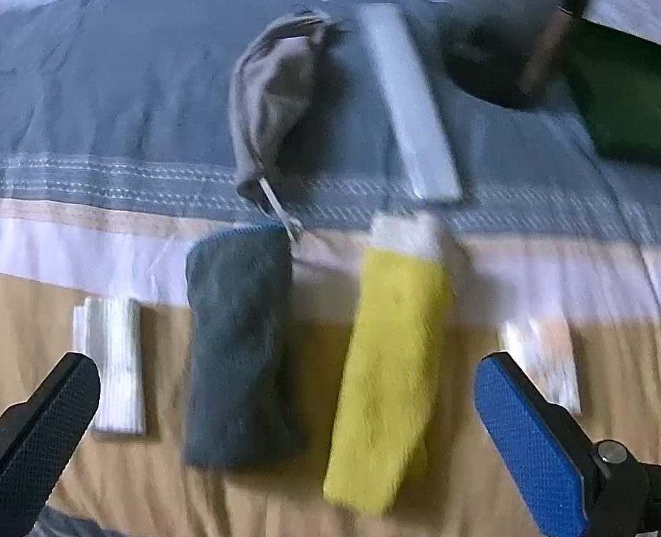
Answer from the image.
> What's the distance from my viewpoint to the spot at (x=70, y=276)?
31.9cm
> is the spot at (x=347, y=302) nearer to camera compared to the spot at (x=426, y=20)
yes
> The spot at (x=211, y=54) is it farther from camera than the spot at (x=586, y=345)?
yes
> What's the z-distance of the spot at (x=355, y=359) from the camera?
30.2cm
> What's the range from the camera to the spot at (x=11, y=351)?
29.1cm
